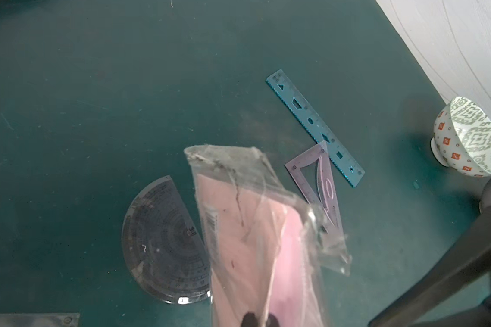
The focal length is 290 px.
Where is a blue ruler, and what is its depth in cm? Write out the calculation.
Pixel: (279, 81)
Edges: (273, 74), (359, 180)
Apparent span = √((359 - 273)² + (180 - 74)²) = 136 px
Real span ≈ 15.7 cm
Depth = focal length · real span / apparent span = 290 · 15.7 / 136 = 33.5 cm
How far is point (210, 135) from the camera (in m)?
0.278
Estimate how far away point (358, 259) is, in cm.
30.3
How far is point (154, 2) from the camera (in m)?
0.308
